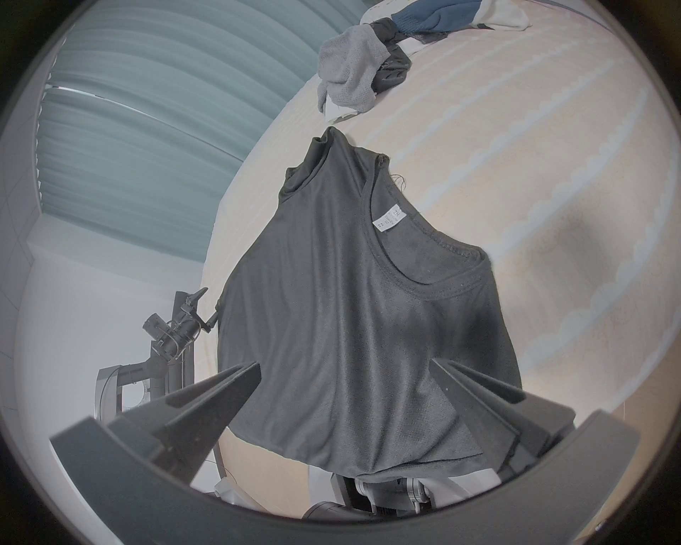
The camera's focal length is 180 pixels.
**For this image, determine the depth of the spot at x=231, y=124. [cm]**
100.4

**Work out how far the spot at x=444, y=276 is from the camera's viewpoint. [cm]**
13.3

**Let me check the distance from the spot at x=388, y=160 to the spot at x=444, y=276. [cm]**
15.7

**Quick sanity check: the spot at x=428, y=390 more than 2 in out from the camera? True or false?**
True

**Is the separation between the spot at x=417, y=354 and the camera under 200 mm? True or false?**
True

